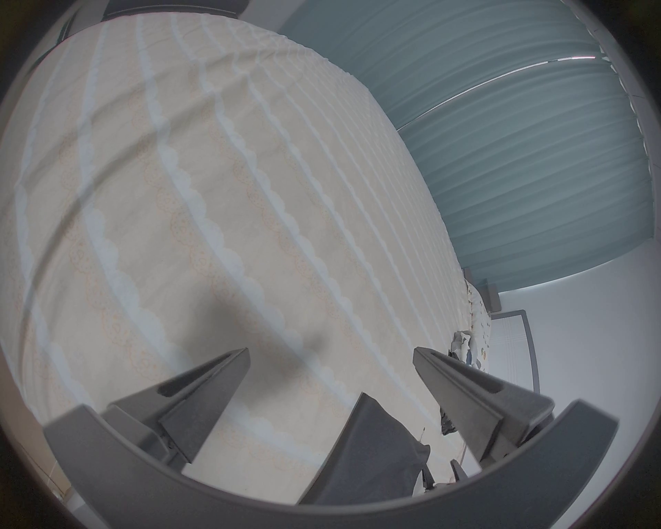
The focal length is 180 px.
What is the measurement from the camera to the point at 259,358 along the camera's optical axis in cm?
12.9

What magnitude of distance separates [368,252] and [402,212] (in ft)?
0.827

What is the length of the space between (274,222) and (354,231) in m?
0.129

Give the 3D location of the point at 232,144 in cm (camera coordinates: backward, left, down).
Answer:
(-15.2, 10.3, -12.7)

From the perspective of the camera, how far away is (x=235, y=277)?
13.3 cm

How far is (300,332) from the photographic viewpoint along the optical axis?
161 mm

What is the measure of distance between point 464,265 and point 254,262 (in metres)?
1.866

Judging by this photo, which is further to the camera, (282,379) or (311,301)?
(311,301)

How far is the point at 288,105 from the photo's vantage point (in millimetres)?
229

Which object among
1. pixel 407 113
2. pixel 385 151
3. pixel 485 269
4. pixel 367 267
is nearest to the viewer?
pixel 367 267

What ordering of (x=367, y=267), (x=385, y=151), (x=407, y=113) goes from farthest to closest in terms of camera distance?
(x=407, y=113), (x=385, y=151), (x=367, y=267)

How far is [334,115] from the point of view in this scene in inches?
13.19

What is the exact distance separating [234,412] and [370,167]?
1.529ft

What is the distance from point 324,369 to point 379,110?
3.845ft

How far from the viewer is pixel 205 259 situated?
0.119 meters

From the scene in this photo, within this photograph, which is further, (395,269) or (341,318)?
(395,269)

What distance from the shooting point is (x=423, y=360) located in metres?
0.079

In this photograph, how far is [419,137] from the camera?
1.078 m

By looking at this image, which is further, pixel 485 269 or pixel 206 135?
pixel 485 269

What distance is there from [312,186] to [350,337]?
19.8 cm

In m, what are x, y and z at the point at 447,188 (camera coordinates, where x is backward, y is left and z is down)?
(-1.178, -0.915, -0.594)

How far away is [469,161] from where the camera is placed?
981mm

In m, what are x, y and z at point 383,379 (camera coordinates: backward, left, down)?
(-0.231, -0.080, 0.170)
